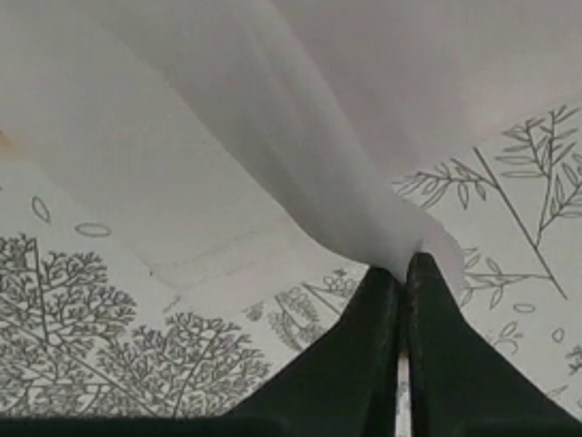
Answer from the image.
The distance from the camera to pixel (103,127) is 0.180m.
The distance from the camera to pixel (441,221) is 0.202m.
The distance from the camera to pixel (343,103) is 0.175m.
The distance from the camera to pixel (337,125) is 0.172m.
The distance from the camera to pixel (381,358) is 0.094m.
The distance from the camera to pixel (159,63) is 0.165m.
